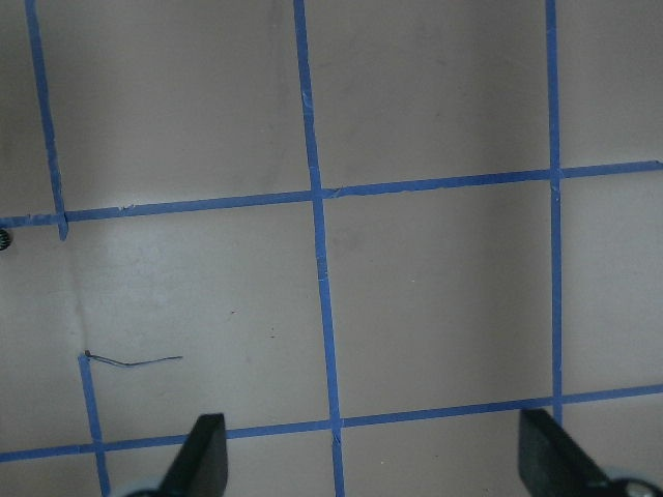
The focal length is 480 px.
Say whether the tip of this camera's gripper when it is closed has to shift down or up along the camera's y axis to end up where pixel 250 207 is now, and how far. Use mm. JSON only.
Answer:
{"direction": "up", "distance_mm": 98}

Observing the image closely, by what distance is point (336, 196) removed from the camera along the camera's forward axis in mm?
474

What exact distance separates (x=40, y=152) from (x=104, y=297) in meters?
0.15

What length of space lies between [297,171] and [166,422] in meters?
0.29

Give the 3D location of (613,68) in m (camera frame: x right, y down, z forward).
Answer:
(0.274, -0.176, 0.469)

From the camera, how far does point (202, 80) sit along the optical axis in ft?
1.49

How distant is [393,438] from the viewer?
0.51 meters

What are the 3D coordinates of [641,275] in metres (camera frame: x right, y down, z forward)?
(0.321, 0.029, 0.500)

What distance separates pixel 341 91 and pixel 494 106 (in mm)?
150

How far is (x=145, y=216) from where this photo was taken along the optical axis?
0.47m

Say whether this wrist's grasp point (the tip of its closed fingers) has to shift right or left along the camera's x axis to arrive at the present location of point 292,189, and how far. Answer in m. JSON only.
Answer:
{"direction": "left", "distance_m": 0.052}

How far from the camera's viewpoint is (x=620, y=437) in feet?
1.72

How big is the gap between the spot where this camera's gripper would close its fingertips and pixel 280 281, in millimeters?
330

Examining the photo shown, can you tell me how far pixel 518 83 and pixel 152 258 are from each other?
1.297ft

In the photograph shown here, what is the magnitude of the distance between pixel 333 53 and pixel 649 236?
37.0 centimetres

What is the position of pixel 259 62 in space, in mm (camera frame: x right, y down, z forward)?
(-70, -175, 453)

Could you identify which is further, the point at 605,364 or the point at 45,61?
the point at 605,364

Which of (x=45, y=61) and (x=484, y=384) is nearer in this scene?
(x=45, y=61)

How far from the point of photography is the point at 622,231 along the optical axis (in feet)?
1.62

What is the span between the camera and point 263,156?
1.526 feet

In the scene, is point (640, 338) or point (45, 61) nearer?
point (45, 61)

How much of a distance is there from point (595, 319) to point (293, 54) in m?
0.41

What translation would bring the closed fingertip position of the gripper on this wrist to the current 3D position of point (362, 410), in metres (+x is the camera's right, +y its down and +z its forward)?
(0.018, 0.113, 0.346)

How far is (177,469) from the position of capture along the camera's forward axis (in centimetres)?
11.4

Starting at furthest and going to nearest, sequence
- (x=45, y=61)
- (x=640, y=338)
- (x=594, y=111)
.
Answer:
(x=640, y=338) > (x=594, y=111) > (x=45, y=61)

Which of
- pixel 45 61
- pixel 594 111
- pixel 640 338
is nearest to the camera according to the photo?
pixel 45 61

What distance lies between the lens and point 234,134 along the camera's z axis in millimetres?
461
